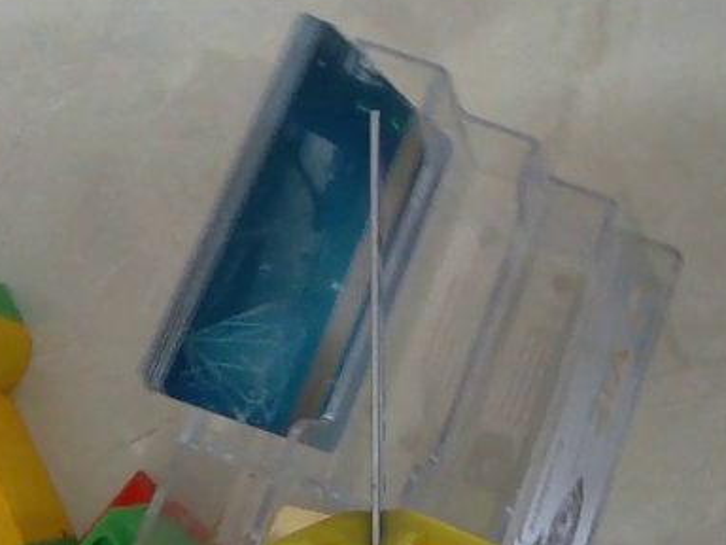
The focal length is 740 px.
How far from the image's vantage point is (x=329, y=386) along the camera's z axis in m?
0.173

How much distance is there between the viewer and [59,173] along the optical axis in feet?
0.945

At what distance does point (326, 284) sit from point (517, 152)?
12.6 cm

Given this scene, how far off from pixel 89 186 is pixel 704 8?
240 millimetres

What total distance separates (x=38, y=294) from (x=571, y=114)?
207 millimetres

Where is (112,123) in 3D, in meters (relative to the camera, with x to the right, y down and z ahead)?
(-0.098, -0.058, 0.291)

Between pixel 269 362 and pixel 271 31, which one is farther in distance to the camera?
pixel 271 31

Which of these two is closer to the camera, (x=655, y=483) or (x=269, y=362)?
(x=269, y=362)

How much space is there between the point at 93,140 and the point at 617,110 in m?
0.198

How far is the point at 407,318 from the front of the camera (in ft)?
0.829

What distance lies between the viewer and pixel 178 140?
285 mm

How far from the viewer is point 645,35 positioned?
272mm

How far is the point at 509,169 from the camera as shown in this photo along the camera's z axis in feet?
0.870

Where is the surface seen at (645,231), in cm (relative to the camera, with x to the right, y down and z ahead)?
(9.7, -1.4, 25.3)

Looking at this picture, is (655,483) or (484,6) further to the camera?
(484,6)

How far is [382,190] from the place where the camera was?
0.177 metres

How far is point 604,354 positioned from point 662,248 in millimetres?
62

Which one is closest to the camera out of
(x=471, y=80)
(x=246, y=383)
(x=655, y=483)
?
(x=246, y=383)

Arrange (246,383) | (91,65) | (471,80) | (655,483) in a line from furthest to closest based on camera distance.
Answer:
(91,65)
(471,80)
(655,483)
(246,383)

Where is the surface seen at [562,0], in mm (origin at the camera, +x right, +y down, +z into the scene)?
(75, -103, 280)

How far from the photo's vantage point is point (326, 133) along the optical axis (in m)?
0.163

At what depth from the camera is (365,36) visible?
286 millimetres

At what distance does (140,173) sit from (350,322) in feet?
0.473
